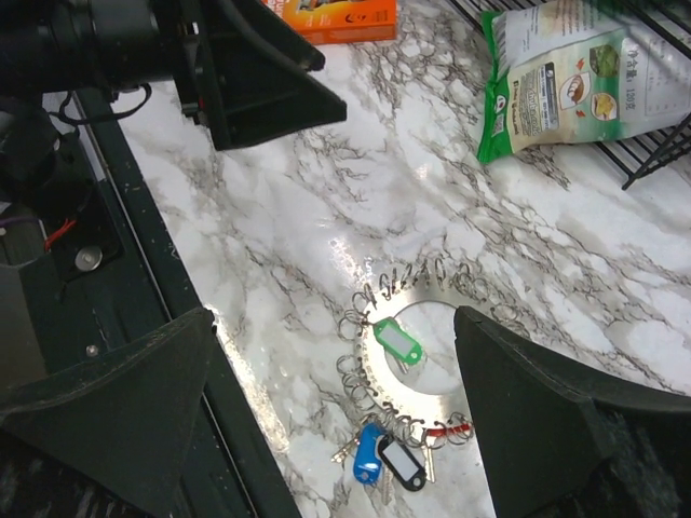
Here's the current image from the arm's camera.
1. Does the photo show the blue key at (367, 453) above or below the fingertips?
In the photo, the blue key at (367, 453) is below the fingertips.
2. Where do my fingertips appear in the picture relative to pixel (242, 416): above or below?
The fingertips appear above pixel (242, 416) in the picture.
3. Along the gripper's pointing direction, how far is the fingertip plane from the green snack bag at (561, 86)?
Something like 11.2 in.
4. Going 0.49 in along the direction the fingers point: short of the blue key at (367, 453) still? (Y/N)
Y
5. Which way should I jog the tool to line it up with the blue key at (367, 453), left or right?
I'd say right.
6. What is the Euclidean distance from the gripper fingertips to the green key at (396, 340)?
Close to 9.9 in.
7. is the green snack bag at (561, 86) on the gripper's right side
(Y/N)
Y
